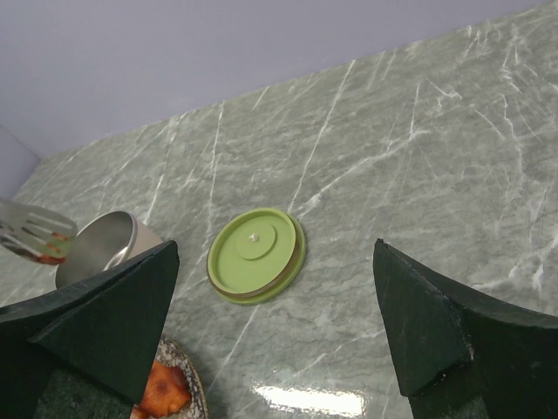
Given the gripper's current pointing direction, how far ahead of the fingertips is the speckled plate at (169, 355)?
Still 18 mm.
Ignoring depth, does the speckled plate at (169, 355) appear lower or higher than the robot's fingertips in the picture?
The speckled plate at (169, 355) is lower in the picture.
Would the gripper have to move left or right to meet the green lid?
From what I can see, left.
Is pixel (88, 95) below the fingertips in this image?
No.
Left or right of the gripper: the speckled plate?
My answer: left.
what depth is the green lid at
Roughly 361 mm from the viewpoint.
